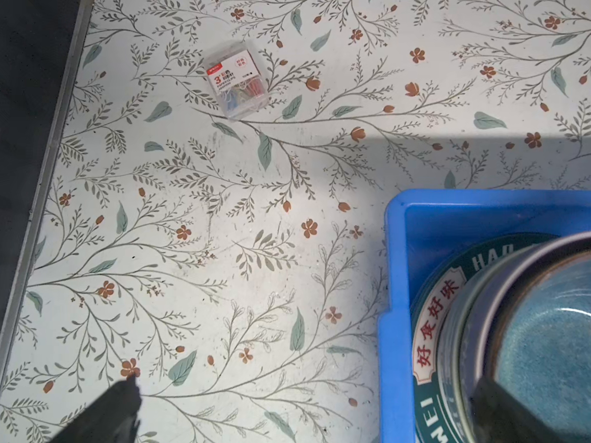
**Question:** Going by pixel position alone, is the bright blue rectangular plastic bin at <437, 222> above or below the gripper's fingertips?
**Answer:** above

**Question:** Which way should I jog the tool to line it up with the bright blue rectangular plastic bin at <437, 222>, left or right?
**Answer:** right

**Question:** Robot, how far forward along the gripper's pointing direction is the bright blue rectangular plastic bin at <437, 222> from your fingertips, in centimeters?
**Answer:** ~16.1 cm

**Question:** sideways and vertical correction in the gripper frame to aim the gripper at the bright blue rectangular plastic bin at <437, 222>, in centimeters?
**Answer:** right: 10.5 cm / down: 3.8 cm

